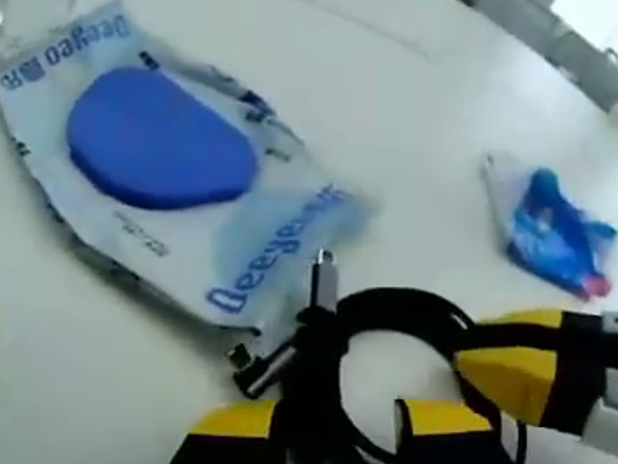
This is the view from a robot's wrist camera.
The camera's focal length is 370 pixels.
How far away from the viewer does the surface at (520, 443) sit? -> approximately 13.8 centimetres
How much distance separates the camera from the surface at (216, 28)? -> approximately 25.8 centimetres
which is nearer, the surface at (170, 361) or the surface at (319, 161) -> the surface at (170, 361)
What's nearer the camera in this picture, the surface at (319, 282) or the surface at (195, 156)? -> the surface at (319, 282)
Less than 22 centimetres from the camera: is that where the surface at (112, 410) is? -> yep
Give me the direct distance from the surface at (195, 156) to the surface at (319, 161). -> approximately 6.4 centimetres
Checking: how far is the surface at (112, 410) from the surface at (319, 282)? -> approximately 8.8 centimetres
